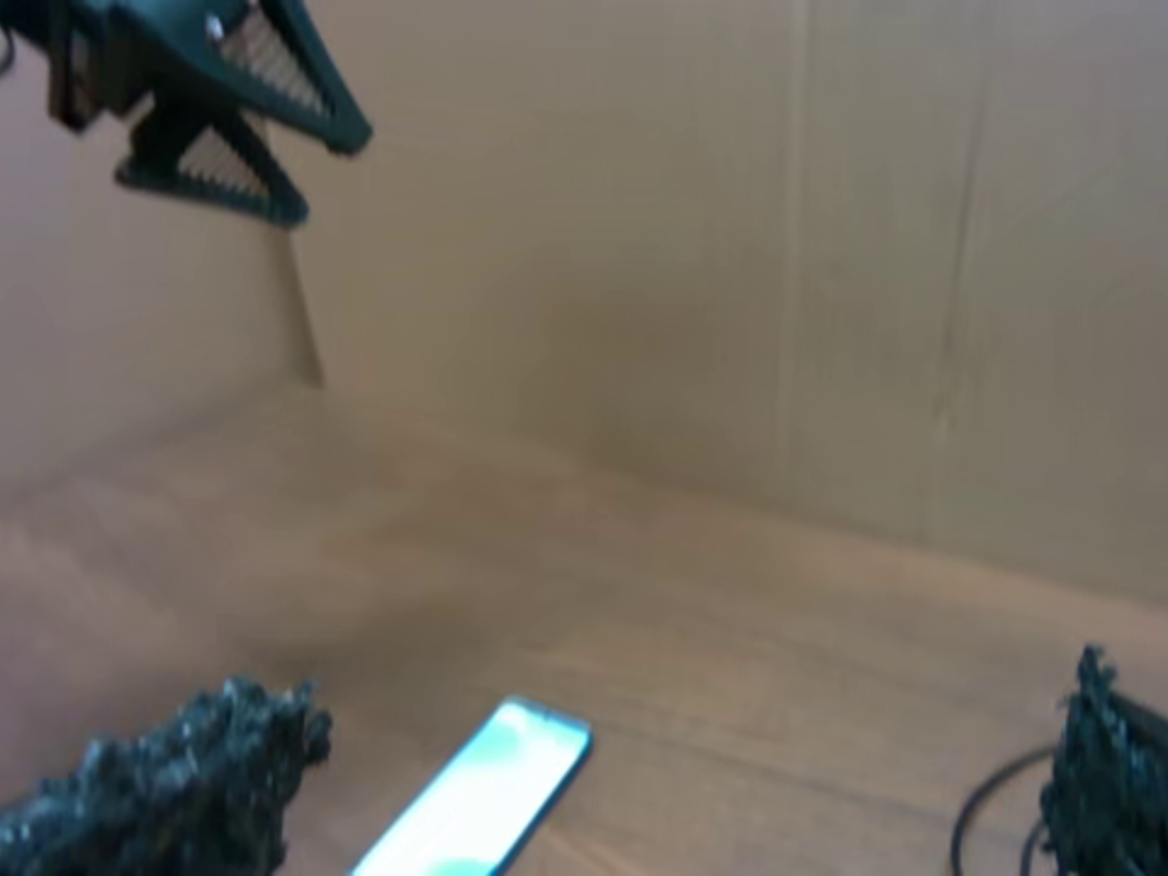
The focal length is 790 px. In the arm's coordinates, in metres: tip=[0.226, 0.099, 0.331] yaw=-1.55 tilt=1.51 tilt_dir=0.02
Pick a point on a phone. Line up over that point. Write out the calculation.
Phone: at (461, 830)
Where the gripper would land: below the picture
Gap right in the picture ~ -0.143 m
Gap up in the picture ~ 0.228 m
Picture right, in the arm's axes = (cos(yaw), sin(yaw)) = (cos(-1.55), sin(-1.55)) = (0.021, -1.000)
Picture up, in the arm's axes = (-sin(yaw), cos(yaw)) = (1.000, 0.021)
Move = gap right * picture right + gap up * picture up = -0.143 * (0.021, -1.000) + 0.228 * (1.000, 0.021) = (0.225, 0.148) m
Target = tip + move = (0.226, 0.099) + (0.225, 0.148) = (0.451, 0.247) m
Distance to move = sqrt(0.225**2 + 0.148**2) = 0.269 m
Lined up before moving (within 0.02 m)? 0.269 >= 0.02, so no
